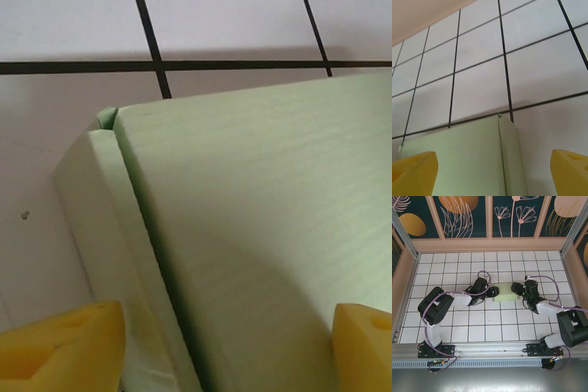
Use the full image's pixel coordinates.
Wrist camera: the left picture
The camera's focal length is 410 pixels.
Input: How much does the wrist need to advance for the fingertips to be even with the box @ x=306, y=213?
Output: About 2.4 centimeters
Input: You're looking through the wrist camera. How would you move to aim straight at the box @ x=306, y=213?
Output: 2.1 centimeters right and 1.5 centimeters up
